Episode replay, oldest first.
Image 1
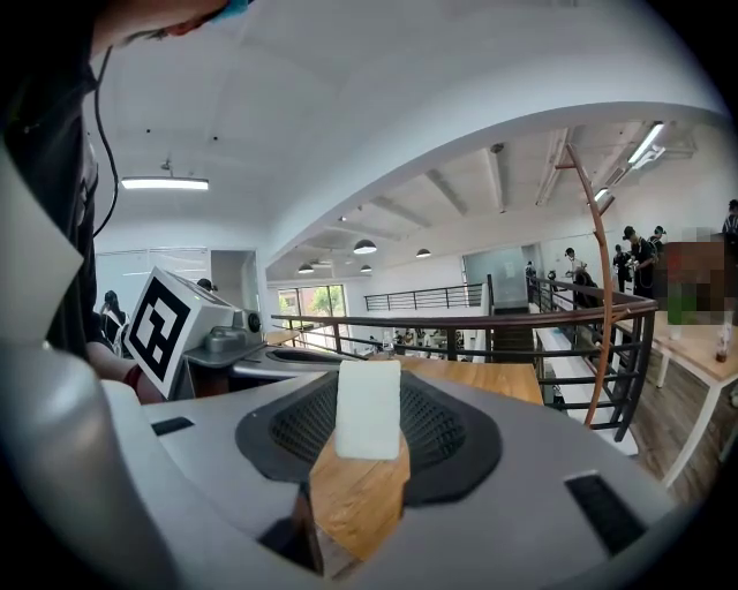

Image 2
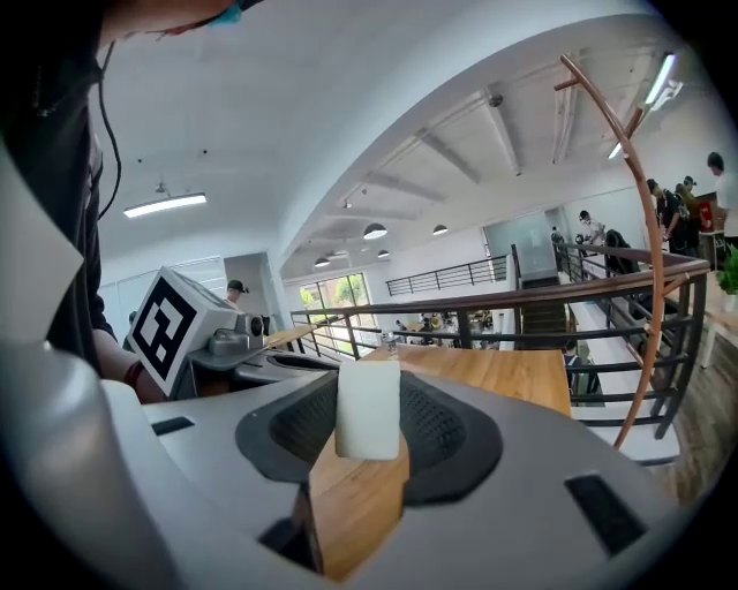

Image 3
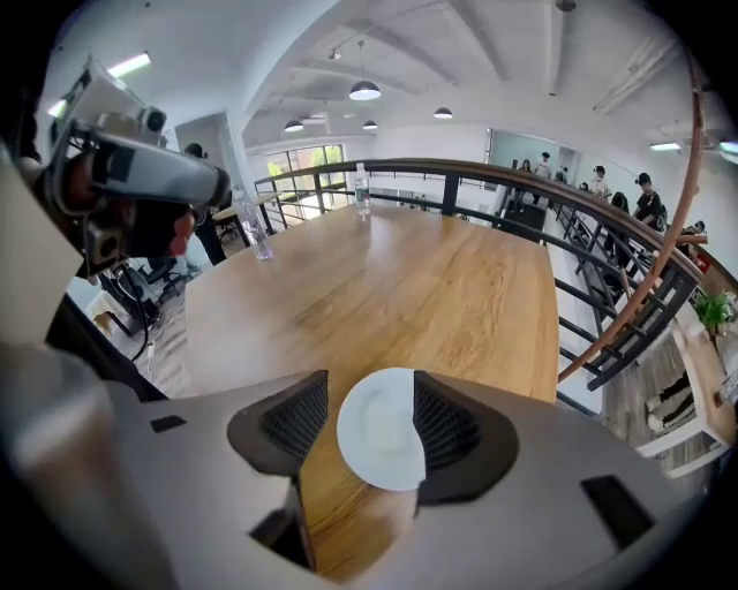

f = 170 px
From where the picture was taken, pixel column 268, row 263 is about 0.52 m away.
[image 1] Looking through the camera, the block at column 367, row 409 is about 0.09 m away.
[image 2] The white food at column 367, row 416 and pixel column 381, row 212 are 5.07 m apart.
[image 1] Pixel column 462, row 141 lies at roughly 0.78 m from the camera.
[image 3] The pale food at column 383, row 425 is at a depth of 0.19 m.
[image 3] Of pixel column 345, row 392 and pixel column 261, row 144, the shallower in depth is pixel column 345, row 392.
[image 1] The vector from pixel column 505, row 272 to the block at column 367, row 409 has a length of 6.10 m.
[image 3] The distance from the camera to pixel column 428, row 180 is 4.63 m.
